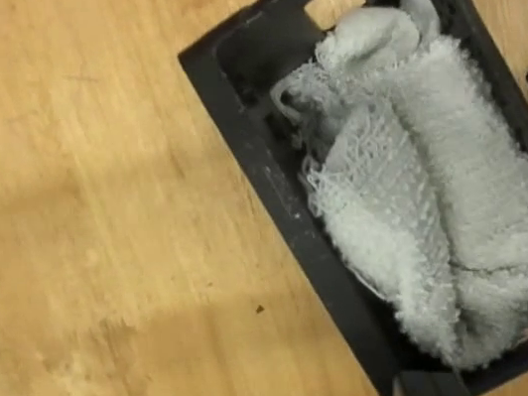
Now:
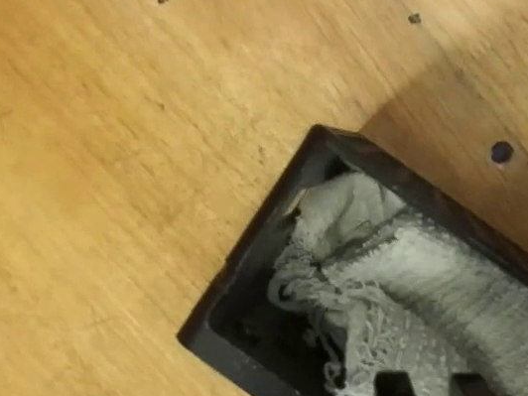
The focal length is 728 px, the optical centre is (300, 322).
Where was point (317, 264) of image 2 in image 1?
[329, 85]
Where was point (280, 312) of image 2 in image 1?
[278, 110]
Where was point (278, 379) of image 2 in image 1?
[260, 137]
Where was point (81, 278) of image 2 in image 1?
[86, 27]
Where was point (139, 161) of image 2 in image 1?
out of view
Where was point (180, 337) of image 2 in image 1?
[181, 58]
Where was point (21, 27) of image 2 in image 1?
out of view
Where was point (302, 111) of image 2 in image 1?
out of view
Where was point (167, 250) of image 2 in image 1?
[182, 35]
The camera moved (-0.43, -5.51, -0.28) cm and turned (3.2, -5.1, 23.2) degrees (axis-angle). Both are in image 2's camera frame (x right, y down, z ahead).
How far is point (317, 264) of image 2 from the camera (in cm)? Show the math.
Match in image 1: (329, 85)
Lens distortion: small
Corrected for the turn = (329, 85) rotated by (-3.2, 5.1, -23.2) degrees = (305, 123)
Disparity in y = 123 - 264 = -141 px
Pixels from centre = 123 - 322 = -199 px
Depth = (focal length * move down - pixels from centre * move ahead) / disparity = (728 * (-5.51) - (-199) * (-0.28)) / (-141) = (-4011.28 - 55.72) / (-141) = -4067 / (-141) = 28.8 cm
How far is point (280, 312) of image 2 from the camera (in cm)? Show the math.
Match in image 1: (278, 110)
Lens distortion: small
Corrected for the turn = (278, 110) rotated by (-3.2, 5.1, -23.2) degrees = (269, 165)
Disparity in y = 165 - 312 = -147 px
Pixels from centre = 165 - 322 = -157 px
Depth = (focal length * move down - pixels from centre * move ahead) / disparity = (728 * (-5.51) - (-157) * (-0.28)) / (-147) = (-4011.28 - 43.96) / (-147) = -4055.24 / (-147) = 27.6 cm
